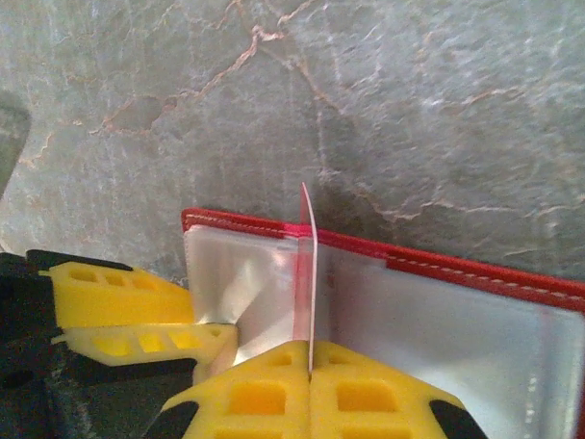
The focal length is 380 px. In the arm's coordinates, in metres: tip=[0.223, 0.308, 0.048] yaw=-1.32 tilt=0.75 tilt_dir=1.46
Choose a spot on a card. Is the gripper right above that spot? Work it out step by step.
Card: pixel (308, 269)
Going straight down, the gripper lands at: (368, 321)
Error right in the image ≈ -0.023 m
Error up in the image ≈ 0.011 m
Image right, in the arm's axes = (cos(yaw), sin(yaw)) = (cos(-1.32), sin(-1.32)) = (0.248, -0.969)
Image up, in the arm's axes = (-sin(yaw), cos(yaw)) = (0.969, 0.248)
Move = error right * image right + error up * image up = -0.023 * (0.248, -0.969) + 0.011 * (0.969, 0.248) = (0.005, 0.025) m
Target = tip + move = (0.223, 0.308) + (0.005, 0.025) = (0.228, 0.333) m
Length of the move = sqrt(0.005^2 + 0.025^2) = 0.025 m
Lined up (within 0.02 m)? 0.025 >= 0.02, so no
